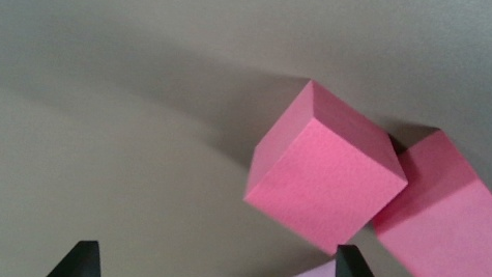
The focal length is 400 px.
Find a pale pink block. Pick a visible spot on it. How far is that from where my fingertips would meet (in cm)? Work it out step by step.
Where the fingertips would meet: pixel (218, 264), depth ≈ 16.4 cm
Pale pink block: pixel (445, 227), depth ≈ 20.3 cm
Ahead = object depth - fingertip depth = 20.3 - 16.4 = 3.9 cm
Right of the fingertips ≈ 11.3 cm
Down from the fingertips ≈ -0.3 cm
Straight-line distance = √(ahead² + right² + down²) = √(3.9² + 11.3² + (-0.3)²) = 12.0 cm
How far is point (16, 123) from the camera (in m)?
0.29
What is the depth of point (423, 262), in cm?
21.2
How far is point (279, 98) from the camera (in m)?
0.25
